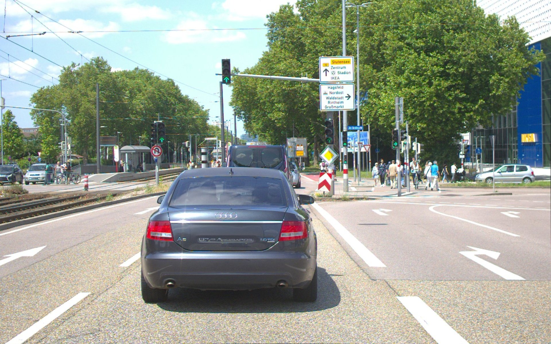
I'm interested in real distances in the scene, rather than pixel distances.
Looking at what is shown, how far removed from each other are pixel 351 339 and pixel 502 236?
38.5 feet

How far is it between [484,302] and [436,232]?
1036cm

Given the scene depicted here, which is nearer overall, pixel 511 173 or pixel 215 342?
pixel 215 342

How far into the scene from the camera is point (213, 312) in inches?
380

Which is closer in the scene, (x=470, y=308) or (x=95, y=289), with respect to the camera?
(x=470, y=308)

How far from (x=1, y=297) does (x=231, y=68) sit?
34026mm

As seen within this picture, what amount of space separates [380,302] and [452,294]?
1215 mm

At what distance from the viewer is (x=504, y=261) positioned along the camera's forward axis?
14870mm

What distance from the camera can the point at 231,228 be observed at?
30.4 ft

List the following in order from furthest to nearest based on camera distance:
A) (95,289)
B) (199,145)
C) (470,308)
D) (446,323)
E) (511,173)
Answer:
(199,145), (511,173), (95,289), (470,308), (446,323)

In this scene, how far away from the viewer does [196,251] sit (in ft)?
30.5

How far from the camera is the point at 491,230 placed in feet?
70.2

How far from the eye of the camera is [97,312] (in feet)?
31.7

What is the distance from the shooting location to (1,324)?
29.9ft

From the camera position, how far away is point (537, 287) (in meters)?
12.0

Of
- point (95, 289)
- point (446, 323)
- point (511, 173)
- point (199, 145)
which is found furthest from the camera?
point (199, 145)

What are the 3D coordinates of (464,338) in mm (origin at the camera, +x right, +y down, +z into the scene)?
(1638, 1446, 8433)

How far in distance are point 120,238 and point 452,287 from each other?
866cm

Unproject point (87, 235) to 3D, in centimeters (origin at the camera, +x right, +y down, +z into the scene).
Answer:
(-367, 132, 1945)

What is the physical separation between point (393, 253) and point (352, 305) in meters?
5.93

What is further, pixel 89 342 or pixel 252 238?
pixel 252 238

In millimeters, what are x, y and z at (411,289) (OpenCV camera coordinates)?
(1615, 1420, 11557)

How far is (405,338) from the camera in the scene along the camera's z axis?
8.45 meters
